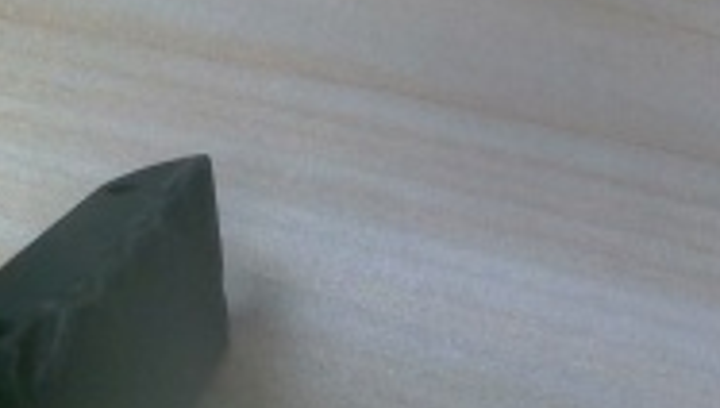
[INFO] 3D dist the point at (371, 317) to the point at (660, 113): 49mm
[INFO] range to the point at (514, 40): 122mm
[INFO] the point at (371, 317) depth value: 108mm
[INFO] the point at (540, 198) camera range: 111mm
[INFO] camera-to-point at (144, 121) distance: 124mm
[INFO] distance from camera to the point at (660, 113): 114mm
